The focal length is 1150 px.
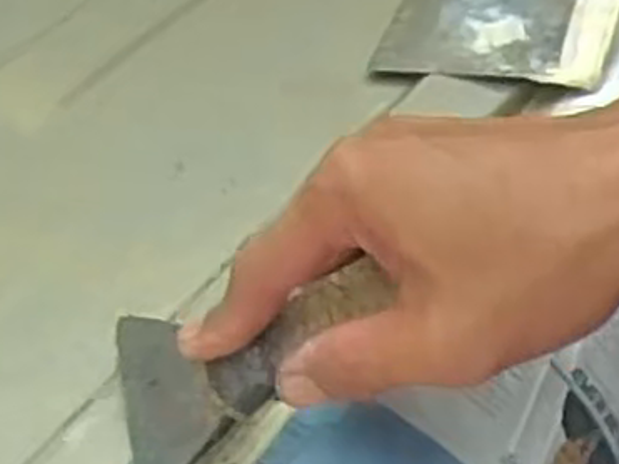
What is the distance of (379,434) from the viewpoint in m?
0.384

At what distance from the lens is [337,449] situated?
37.7cm

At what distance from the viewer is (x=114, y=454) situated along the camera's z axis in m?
0.378

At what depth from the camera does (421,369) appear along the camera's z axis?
32.4 cm

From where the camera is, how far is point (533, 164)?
312 millimetres

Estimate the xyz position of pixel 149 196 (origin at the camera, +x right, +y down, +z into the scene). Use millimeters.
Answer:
(-66, -15, 474)

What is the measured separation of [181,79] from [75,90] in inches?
1.86

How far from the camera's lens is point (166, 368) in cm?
38.1

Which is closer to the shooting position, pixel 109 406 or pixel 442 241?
pixel 442 241

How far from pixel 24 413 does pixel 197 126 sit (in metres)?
0.153

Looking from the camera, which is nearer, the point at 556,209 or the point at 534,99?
the point at 556,209

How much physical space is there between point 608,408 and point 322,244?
14.8 cm

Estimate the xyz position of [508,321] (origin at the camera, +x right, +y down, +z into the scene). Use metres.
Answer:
(0.054, 0.024, 0.311)

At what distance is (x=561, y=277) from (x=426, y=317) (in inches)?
1.51

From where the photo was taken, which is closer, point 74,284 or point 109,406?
point 109,406

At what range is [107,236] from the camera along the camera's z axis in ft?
1.509

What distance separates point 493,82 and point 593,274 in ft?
0.746

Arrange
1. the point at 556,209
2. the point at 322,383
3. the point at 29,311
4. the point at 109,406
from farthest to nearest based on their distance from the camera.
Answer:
the point at 29,311 → the point at 109,406 → the point at 322,383 → the point at 556,209

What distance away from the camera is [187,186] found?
0.474 meters

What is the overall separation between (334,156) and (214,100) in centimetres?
18.5

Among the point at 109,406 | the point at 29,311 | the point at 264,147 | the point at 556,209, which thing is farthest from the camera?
the point at 264,147

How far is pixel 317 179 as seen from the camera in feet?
1.072

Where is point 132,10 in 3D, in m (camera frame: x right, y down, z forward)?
(-0.085, -0.106, 0.555)
